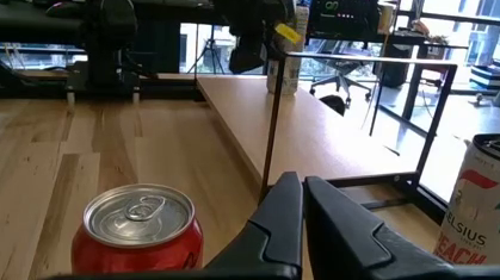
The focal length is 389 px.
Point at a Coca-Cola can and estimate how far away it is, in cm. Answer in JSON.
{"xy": [140, 230], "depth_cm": 18.3}
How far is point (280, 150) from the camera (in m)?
0.473
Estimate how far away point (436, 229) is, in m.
0.434
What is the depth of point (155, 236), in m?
0.181
